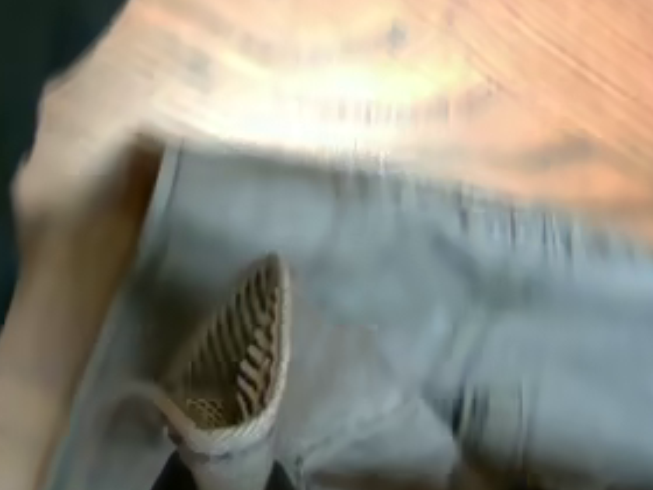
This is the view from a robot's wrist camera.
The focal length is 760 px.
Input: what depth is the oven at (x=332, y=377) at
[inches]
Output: not found
Input: Give a pixel on the grey shorts, and its distance along the optical axis in inches.
Output: (x=602, y=383), 8.9 inches
